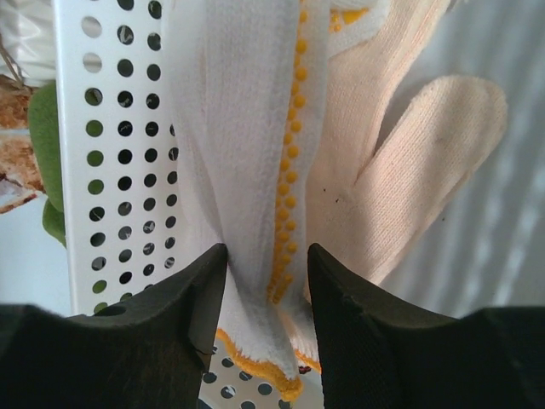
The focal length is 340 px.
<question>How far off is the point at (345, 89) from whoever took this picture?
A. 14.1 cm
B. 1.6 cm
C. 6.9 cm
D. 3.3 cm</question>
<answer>A</answer>
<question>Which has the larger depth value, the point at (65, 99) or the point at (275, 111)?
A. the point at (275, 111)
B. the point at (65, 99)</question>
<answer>B</answer>
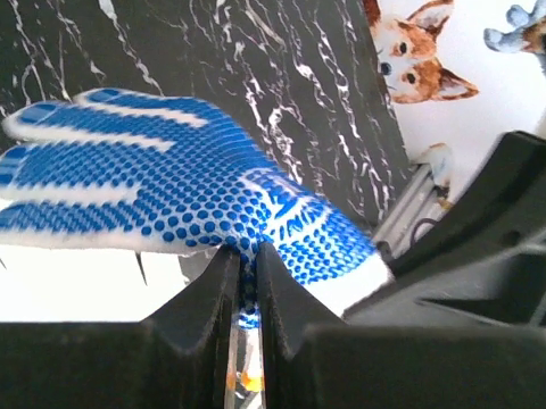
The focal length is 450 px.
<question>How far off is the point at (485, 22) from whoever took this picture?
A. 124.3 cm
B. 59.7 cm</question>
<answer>B</answer>
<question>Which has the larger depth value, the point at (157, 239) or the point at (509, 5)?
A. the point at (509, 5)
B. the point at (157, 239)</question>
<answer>A</answer>
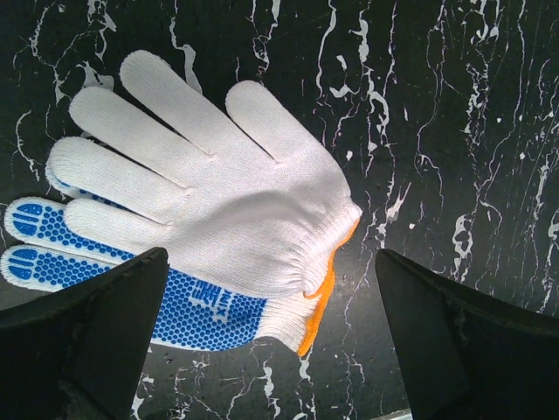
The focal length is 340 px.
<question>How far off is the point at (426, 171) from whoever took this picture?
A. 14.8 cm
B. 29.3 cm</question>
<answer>B</answer>
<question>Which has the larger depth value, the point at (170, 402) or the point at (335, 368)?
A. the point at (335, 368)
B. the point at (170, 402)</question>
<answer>A</answer>
